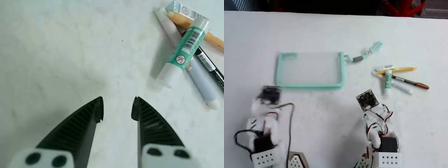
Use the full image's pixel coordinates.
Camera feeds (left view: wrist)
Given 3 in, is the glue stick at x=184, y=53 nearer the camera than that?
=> no
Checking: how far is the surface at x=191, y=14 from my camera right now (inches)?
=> 7.5 in
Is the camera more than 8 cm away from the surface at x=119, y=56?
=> yes
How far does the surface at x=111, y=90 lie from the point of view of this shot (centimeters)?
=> 15.9 cm
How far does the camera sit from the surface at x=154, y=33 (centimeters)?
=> 19.1 cm
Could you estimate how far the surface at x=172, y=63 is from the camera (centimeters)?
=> 16.7 cm
